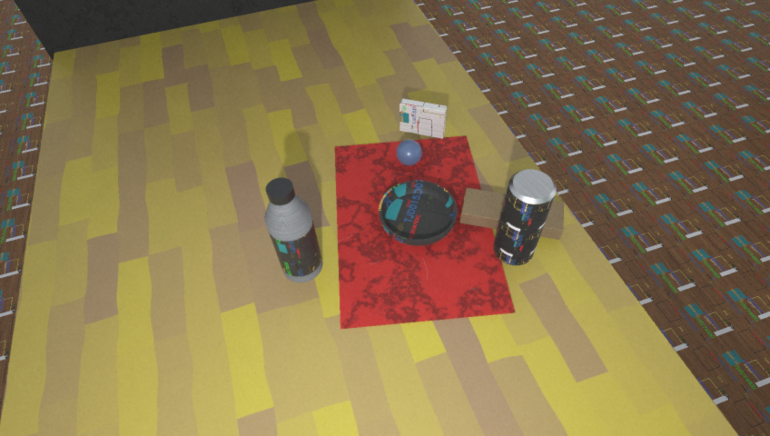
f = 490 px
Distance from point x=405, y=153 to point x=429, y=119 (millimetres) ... 82
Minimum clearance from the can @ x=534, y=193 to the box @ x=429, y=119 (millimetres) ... 209
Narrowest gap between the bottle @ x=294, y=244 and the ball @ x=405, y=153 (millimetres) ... 192
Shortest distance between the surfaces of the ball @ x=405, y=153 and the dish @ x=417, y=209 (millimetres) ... 43
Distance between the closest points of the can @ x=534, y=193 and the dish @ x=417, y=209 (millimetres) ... 57
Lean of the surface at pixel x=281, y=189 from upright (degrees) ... 90
